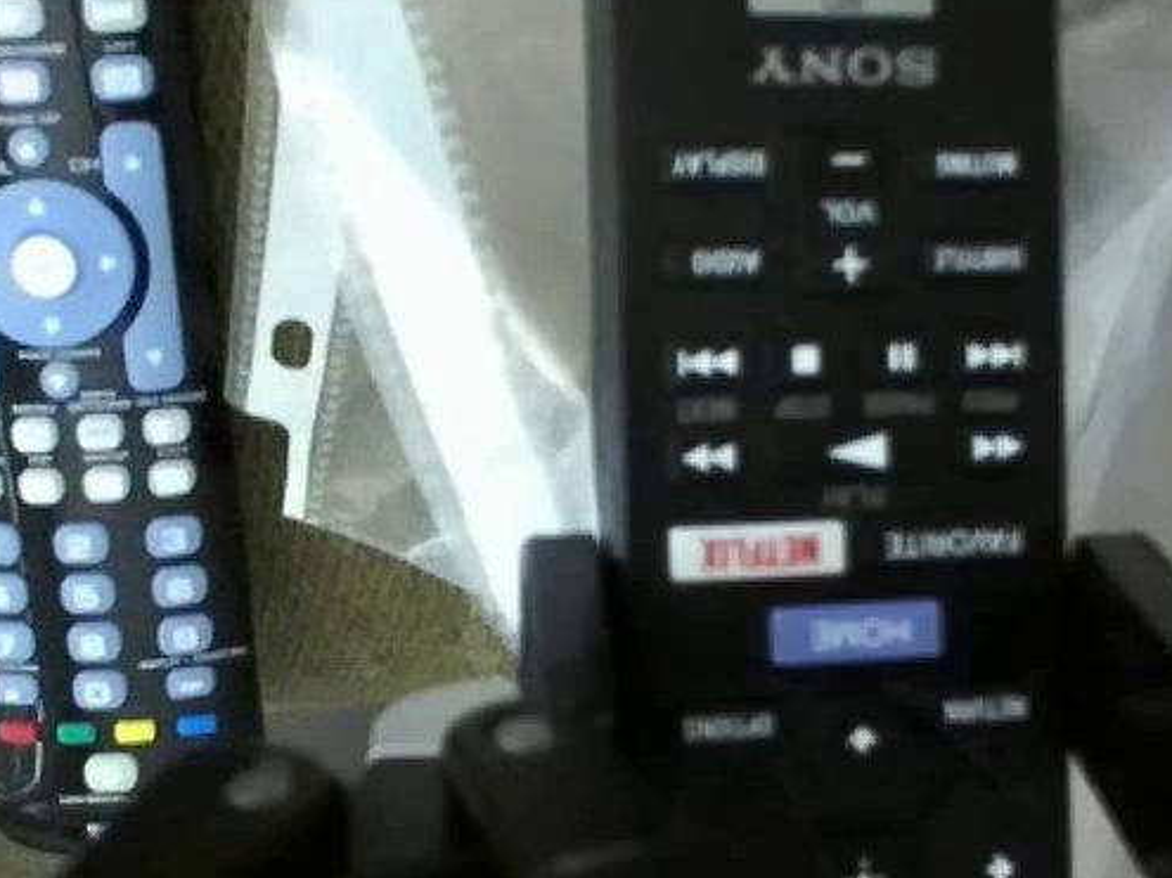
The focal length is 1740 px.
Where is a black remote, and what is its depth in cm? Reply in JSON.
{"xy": [829, 308], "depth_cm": 15.7}
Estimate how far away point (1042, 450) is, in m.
0.161
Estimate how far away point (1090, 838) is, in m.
0.171
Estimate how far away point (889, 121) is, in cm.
15.8
